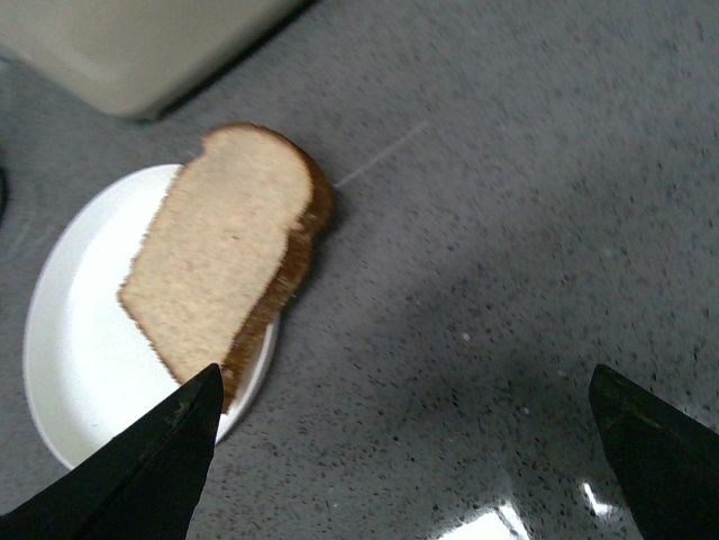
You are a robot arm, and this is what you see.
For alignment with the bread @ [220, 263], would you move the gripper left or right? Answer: Easy: left.
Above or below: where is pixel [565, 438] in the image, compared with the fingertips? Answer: In the image, pixel [565, 438] is below the fingertips.
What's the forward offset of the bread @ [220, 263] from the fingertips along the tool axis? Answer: About 126 mm.
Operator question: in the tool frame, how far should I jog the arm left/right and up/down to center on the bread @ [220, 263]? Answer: It's 80 mm left and 40 mm down in the gripper's frame.
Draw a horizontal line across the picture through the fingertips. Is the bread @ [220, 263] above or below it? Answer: The bread @ [220, 263] appears above the fingertips in the picture.
